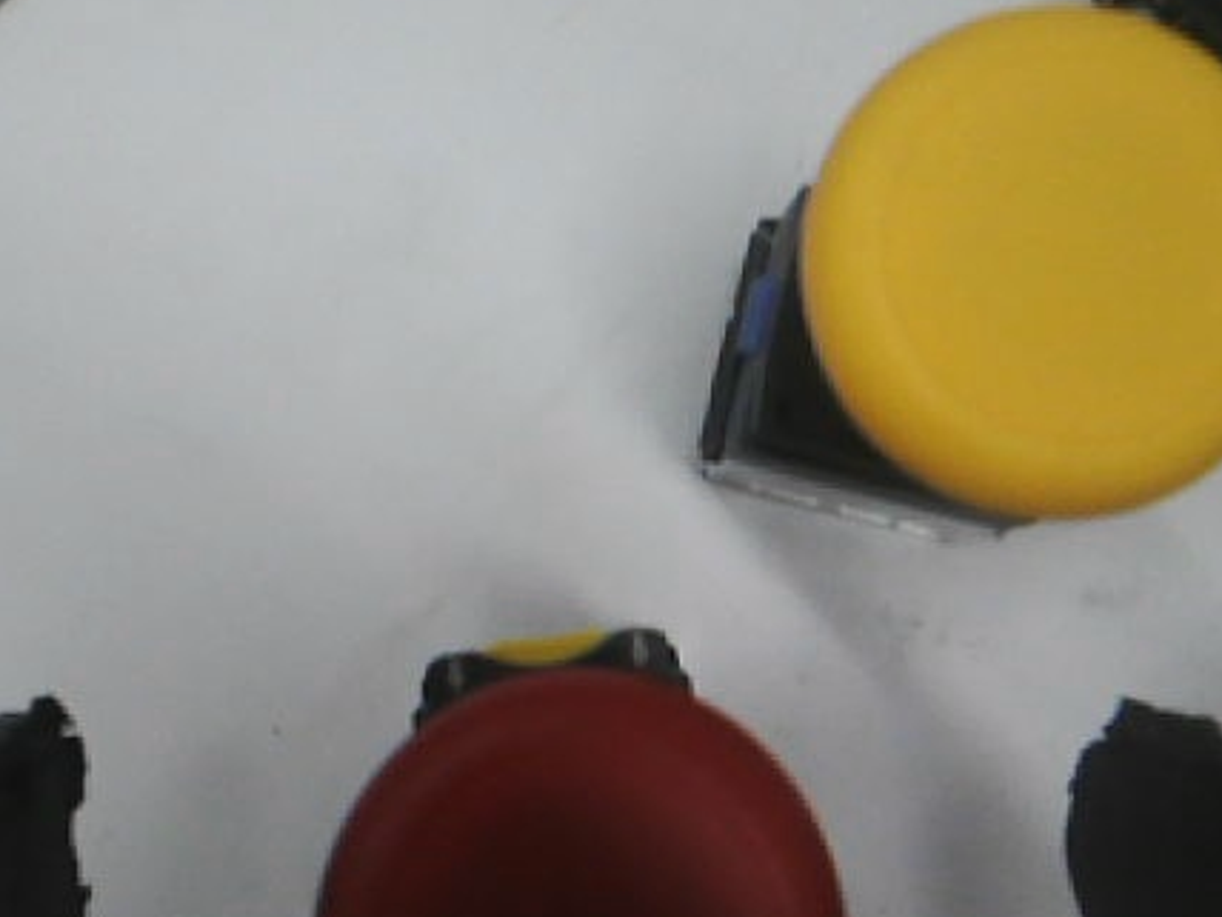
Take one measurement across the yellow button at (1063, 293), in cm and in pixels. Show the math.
Real span ≈ 3.8 cm
Opposite edges: (1016, 12), (1100, 513)
Span in the image = √((1100 - 1016)² + (513 - 12)²) = 508 px
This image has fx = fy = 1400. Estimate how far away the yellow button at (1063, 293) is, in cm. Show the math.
Distance from the camera = focal length · real span / span in the image = 1400 · 3.8 / 508 = 10.5 cm
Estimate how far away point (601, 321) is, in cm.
17.8
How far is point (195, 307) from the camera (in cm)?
17.6
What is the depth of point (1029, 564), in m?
0.18
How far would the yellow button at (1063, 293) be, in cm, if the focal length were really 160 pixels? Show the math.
Distance from the camera = focal length · real span / span in the image = 160 · 3.8 / 508 = 1.2 cm
